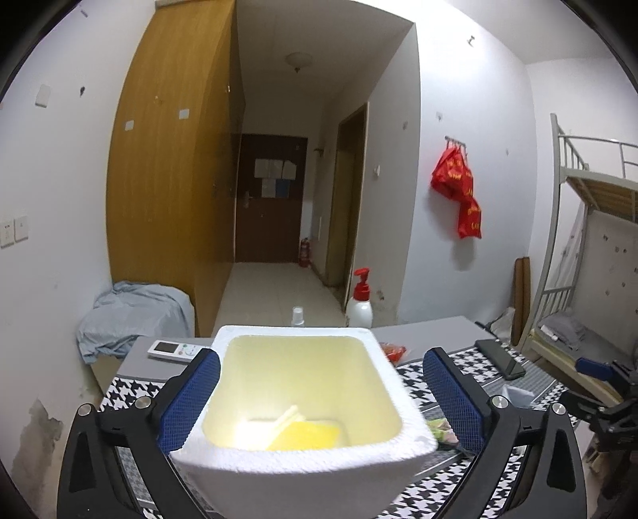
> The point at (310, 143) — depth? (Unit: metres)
About 3.505 metres.
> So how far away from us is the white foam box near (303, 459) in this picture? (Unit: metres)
About 0.118 metres.
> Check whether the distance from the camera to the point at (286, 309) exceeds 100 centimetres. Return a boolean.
True
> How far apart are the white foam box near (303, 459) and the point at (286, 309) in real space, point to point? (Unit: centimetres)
About 232.6 centimetres.
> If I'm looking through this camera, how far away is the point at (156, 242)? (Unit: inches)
About 45.7 inches.
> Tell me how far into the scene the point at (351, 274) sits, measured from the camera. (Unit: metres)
About 2.344 metres.
